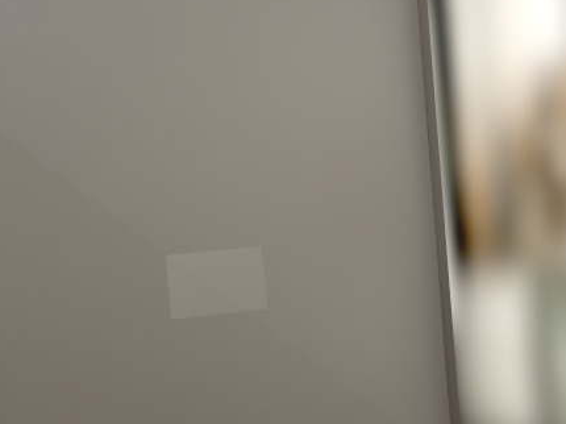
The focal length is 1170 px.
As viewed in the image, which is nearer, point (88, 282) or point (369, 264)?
point (88, 282)

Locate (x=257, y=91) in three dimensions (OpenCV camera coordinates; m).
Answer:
(-0.12, -0.57, 5.56)

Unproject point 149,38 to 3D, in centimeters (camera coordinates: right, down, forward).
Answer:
(-62, -81, 542)

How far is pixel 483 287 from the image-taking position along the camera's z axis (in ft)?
17.4

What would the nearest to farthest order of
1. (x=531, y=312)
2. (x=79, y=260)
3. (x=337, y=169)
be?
(x=531, y=312)
(x=79, y=260)
(x=337, y=169)

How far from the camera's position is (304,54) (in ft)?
18.5

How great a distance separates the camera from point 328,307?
5.61 m

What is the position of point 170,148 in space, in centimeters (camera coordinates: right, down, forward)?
(-53, -30, 542)

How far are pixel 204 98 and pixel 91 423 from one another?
1.60 m

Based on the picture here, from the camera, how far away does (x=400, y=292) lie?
18.8ft

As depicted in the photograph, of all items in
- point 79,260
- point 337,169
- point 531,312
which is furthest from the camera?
point 337,169

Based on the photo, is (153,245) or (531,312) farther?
(153,245)

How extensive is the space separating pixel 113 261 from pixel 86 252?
13cm

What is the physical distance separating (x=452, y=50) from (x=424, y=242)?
37.2 inches

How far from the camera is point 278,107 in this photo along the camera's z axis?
18.3 feet

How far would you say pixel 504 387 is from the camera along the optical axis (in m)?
5.17

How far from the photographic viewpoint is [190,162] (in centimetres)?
545

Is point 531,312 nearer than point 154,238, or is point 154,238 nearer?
point 531,312

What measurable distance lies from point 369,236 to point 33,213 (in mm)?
1614

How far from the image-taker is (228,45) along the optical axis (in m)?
5.53

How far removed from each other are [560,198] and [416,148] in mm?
1240

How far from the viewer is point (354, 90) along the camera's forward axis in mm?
5710

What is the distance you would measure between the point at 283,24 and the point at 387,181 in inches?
35.7
